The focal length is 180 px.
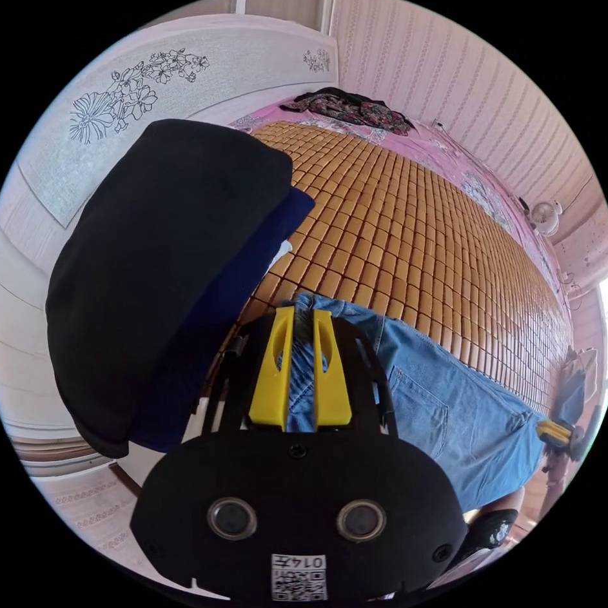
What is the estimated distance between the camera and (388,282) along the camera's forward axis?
202mm

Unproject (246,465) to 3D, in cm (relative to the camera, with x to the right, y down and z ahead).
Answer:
(-1.7, 4.7, 3.9)

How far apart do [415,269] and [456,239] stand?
0.480 feet

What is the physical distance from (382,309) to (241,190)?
17.4cm

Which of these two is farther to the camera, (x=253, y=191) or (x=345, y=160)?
(x=345, y=160)

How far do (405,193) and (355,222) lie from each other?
15.7 centimetres

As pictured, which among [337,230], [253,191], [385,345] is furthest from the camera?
[337,230]

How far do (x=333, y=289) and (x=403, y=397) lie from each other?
0.451ft

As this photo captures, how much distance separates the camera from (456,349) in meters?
0.178

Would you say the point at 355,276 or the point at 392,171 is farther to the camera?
the point at 392,171

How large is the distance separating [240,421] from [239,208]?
96 millimetres

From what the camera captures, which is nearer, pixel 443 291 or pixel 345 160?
pixel 443 291

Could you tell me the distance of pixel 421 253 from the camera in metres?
0.225

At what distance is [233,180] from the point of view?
0.246ft

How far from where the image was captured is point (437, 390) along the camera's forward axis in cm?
15.8

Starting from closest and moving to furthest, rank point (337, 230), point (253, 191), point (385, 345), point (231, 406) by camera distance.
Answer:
point (231, 406)
point (253, 191)
point (385, 345)
point (337, 230)

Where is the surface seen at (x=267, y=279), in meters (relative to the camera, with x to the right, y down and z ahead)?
(-0.039, -0.027, 0.196)

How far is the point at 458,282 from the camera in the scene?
0.215 meters

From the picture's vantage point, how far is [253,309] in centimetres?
18.3

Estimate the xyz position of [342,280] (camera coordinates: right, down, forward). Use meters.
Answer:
(0.043, -0.026, 0.200)

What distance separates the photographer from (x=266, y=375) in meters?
0.075

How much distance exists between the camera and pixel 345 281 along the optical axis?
199mm

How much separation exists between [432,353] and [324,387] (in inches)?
6.65
